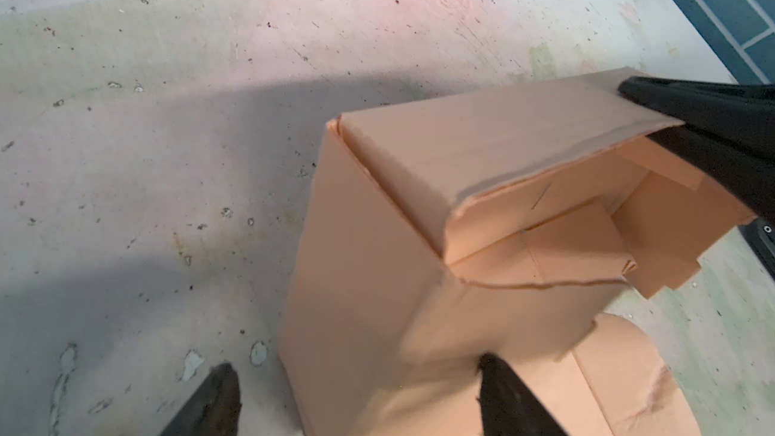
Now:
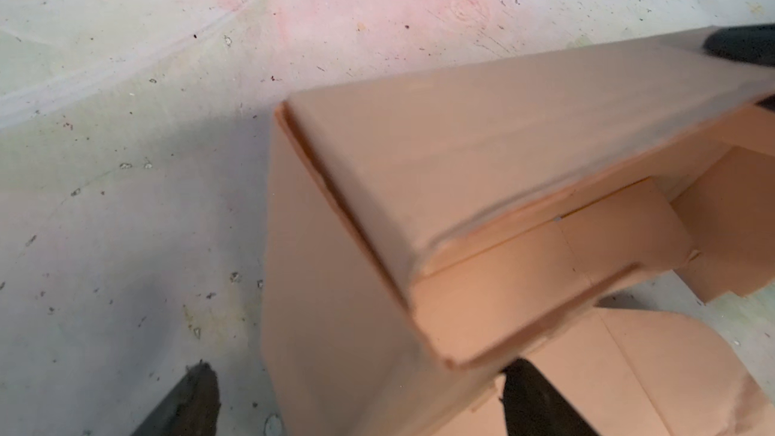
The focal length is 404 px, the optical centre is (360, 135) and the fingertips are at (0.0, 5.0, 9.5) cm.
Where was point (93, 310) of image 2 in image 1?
[79, 226]
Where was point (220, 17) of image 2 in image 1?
out of view
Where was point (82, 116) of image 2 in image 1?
[65, 23]
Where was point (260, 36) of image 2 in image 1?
out of view
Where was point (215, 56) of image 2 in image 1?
out of view
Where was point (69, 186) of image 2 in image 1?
[51, 96]
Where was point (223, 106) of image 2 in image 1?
[218, 43]
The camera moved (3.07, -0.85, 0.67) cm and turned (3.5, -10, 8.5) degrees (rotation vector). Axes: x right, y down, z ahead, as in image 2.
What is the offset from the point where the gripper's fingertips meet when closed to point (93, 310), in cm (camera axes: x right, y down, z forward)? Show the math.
Same point in image 1: (79, 226)
Lens distortion: small
Without the rotation = (79, 226) rotated by (-3.5, 10, -8.5) degrees = (185, 275)
Disparity in x = 185 − 93 = 92 px
Pixels from centre = 185 − 360 = -175 px
Depth = (focal length × move right − pixels from centre × move ahead) ÷ disparity = (404 × 3.07 − (-175) × 0.67) ÷ 92 = (1240.28 − (-117.25)) ÷ 92 = 1357.53 ÷ 92 = 14.8 cm
Right of the camera ≈ -9.8 cm
Down from the camera ≈ 5.9 cm
Offset = (right, down, depth) − fingertips = (-9.8, 5.9, 14.8) − (0.0, 5.0, 9.5) = (-9.8, 0.9, 5.3) cm
Would the fingertips close on that exact spot? no
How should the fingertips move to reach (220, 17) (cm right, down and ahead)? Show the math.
Same point in image 1: out of view, so can't triangulate
Estimated depth ≈ 23.8 cm
Right of the camera ≈ -8.2 cm
Down from the camera ≈ -6.5 cm
Offset = (right, down, depth) − fingertips = (-8.2, -6.5, 23.8) − (0.0, 5.0, 9.5) = (-8.2, -11.5, 14.3) cm
Would the fingertips close on that exact spot? no
